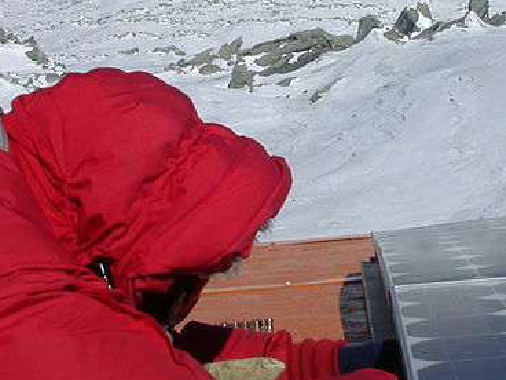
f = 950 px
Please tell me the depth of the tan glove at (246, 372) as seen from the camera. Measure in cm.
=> 133.7 centimeters.
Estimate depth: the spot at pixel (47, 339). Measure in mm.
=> 943 millimeters.
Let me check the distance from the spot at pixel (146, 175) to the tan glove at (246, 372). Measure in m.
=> 0.376 meters.
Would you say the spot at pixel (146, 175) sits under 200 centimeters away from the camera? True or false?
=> True.
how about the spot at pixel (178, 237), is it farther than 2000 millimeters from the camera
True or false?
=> False.
